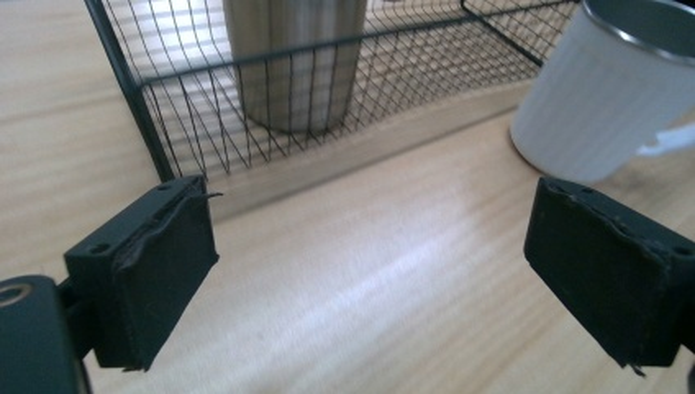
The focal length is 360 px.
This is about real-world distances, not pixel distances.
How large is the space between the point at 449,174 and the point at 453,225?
0.04 metres

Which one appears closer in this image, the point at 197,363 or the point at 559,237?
the point at 559,237

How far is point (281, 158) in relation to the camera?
0.24 m

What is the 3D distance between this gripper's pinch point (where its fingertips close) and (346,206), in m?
0.11

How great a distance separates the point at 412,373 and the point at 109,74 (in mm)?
293

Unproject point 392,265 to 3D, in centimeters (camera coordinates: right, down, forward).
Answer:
(2.5, 3.8, 20.1)

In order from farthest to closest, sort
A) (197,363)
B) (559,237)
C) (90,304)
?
(197,363)
(559,237)
(90,304)

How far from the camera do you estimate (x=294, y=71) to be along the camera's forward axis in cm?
21.1

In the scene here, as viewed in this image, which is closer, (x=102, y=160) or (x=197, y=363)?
(x=197, y=363)

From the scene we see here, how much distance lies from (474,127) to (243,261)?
204 millimetres

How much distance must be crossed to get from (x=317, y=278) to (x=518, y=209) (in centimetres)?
14.4

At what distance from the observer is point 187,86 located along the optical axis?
10.60 inches

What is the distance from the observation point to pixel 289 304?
0.18m

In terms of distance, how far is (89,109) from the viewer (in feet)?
0.80

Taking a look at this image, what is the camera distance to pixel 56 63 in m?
0.27

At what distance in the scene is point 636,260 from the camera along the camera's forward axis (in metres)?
0.07

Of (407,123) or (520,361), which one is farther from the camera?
(407,123)

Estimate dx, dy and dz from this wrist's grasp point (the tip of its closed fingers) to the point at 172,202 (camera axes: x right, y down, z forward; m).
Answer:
(-0.049, -0.006, -0.034)

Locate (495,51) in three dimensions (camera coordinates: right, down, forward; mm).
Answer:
(152, -149, 364)

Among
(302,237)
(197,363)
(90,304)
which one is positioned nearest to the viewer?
(90,304)

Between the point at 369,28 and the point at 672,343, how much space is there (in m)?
0.36

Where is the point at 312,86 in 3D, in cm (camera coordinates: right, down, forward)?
(-2.2, -6.8, 21.8)

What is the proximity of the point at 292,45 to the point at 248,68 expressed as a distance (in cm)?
3.3

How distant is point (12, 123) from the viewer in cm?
22.8

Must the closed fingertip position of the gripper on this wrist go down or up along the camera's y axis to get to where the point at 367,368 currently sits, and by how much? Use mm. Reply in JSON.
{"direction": "down", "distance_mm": 73}

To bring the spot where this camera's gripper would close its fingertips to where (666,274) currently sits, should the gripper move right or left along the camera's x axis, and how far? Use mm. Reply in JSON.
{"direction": "right", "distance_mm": 45}

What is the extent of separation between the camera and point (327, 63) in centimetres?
21.5
